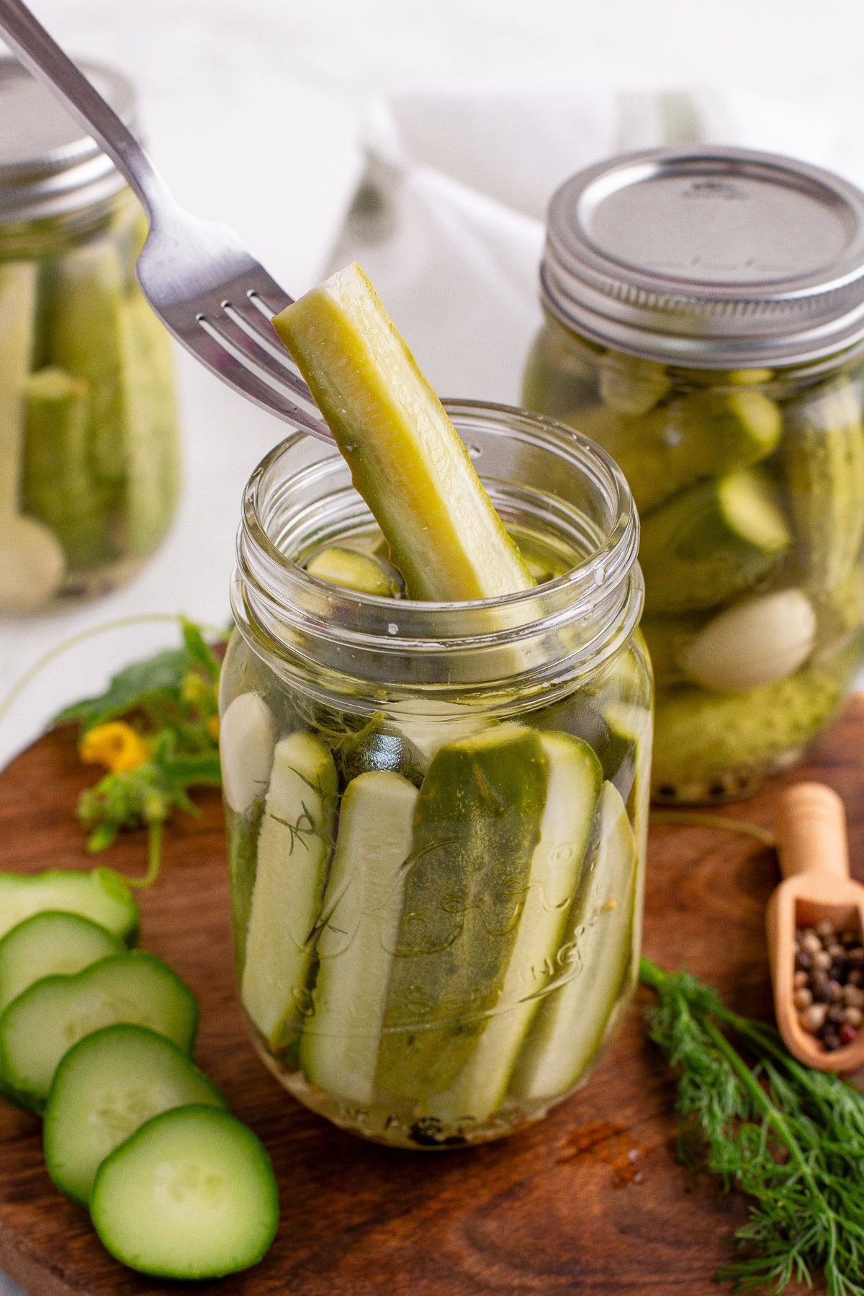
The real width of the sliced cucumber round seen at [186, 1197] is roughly 4 cm.
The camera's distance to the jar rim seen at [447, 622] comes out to 42 cm.
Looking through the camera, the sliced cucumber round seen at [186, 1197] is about 46 cm away.
